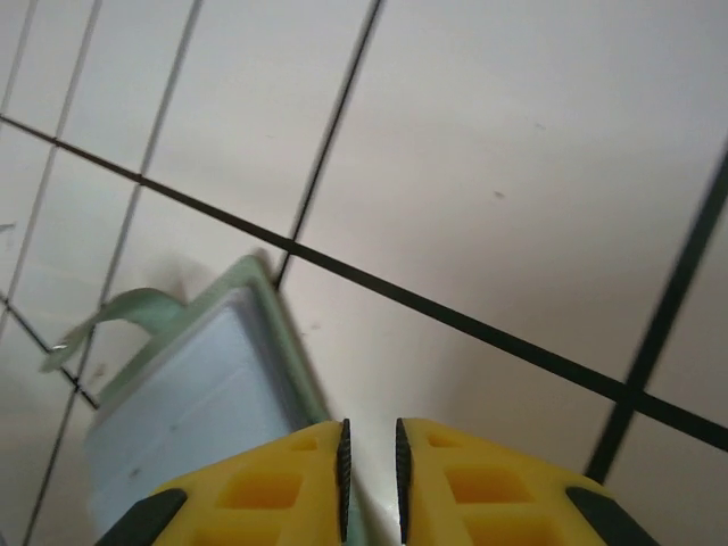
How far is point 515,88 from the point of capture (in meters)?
0.109

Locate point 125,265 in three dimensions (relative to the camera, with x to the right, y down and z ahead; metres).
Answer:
(-0.105, -0.005, 0.197)

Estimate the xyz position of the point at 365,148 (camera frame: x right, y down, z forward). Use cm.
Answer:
(0.1, -3.8, 13.2)

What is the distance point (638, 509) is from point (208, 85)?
0.192 m

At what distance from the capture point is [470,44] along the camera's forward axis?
11.7 cm

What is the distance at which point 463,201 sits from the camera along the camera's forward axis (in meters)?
0.113

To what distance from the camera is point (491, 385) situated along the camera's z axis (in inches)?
4.08

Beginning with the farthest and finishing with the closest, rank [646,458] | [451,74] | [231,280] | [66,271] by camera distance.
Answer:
1. [66,271]
2. [231,280]
3. [451,74]
4. [646,458]

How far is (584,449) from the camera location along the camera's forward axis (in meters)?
0.092

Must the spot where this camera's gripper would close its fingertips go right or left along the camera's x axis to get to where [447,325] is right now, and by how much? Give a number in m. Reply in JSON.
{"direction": "right", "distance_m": 0.019}

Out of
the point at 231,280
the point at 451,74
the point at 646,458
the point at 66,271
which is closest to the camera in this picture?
the point at 646,458

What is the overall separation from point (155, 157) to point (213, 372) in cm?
10.8

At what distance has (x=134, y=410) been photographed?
156 millimetres

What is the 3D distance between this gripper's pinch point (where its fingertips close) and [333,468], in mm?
25

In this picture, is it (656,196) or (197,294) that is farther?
(197,294)

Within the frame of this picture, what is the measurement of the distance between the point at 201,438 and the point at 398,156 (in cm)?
10.3

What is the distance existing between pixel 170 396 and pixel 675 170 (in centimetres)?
15.2

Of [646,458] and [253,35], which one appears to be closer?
[646,458]

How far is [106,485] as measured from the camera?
159mm

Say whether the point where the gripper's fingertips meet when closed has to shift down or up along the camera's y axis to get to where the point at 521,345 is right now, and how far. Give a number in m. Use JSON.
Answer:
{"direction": "up", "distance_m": 0.019}

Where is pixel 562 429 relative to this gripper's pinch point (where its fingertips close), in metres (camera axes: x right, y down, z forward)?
(0.040, -0.002, 0.001)

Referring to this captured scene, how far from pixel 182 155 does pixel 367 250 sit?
10.3cm

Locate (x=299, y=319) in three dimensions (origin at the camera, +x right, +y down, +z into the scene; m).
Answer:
(-0.020, 0.013, 0.138)

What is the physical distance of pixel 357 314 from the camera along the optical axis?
0.415ft

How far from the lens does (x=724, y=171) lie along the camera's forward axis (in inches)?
3.33

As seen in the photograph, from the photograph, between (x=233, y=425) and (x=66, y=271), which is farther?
(x=66, y=271)

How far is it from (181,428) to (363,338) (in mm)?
69
